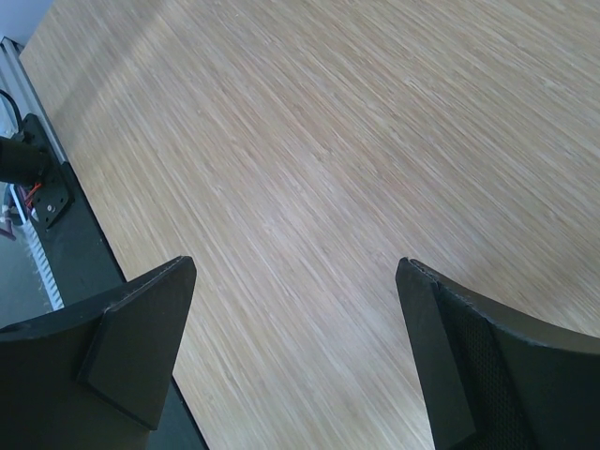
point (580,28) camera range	26.5 cm.
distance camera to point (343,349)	31.3 cm.
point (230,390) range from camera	35.8 cm.
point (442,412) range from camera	10.5 cm.
